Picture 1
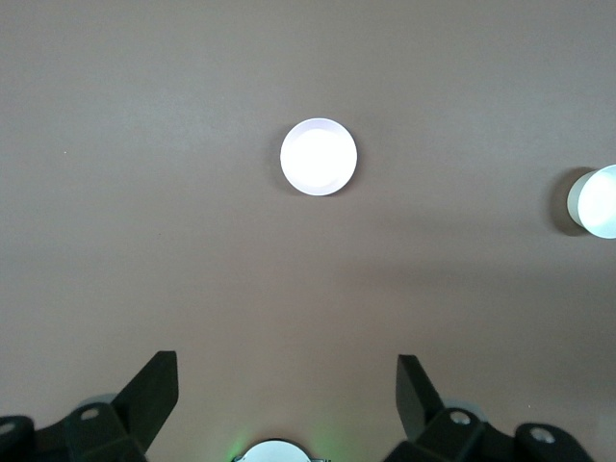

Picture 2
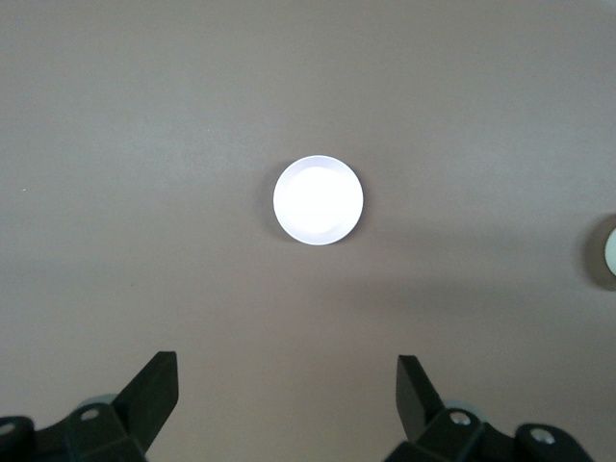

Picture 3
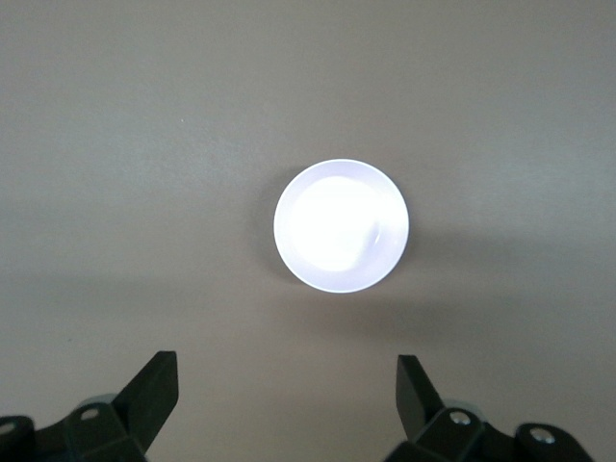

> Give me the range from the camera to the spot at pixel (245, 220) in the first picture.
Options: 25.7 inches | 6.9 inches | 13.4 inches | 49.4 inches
25.7 inches
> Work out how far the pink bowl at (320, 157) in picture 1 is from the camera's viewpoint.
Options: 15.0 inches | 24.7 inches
24.7 inches
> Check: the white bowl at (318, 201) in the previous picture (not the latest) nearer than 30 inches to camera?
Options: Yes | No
Yes
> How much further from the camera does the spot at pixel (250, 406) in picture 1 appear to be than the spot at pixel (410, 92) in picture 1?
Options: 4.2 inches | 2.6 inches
4.2 inches
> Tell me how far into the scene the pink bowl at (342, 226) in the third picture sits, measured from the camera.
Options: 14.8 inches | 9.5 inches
14.8 inches
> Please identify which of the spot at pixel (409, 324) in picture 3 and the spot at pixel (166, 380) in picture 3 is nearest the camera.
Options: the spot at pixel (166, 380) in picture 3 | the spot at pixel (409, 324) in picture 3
the spot at pixel (166, 380) in picture 3
